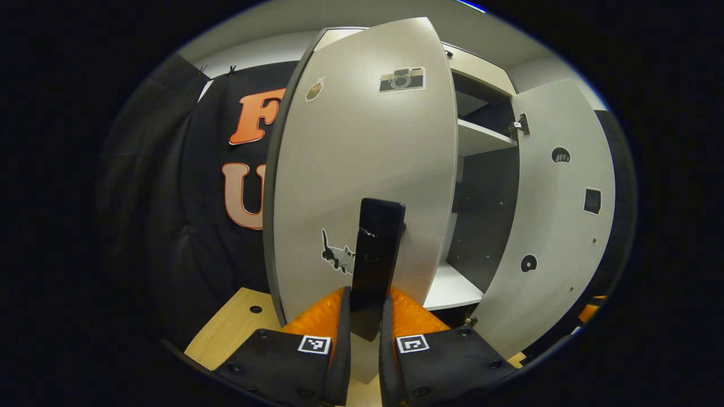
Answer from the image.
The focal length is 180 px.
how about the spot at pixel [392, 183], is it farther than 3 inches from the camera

Yep

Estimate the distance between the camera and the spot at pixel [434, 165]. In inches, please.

4.9

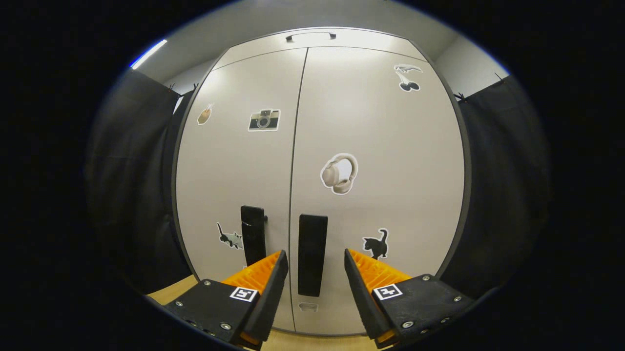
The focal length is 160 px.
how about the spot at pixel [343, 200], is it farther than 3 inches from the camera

Yep

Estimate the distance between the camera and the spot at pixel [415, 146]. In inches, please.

6.7

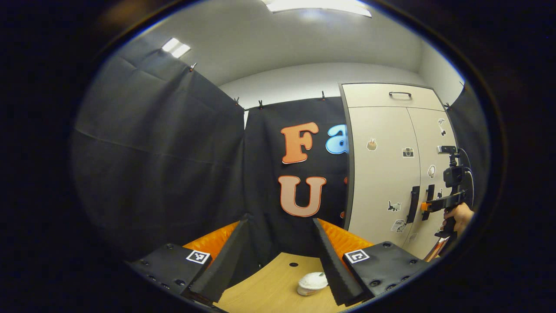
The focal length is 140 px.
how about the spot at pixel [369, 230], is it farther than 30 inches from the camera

Nope

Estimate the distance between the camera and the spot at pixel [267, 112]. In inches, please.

46.1

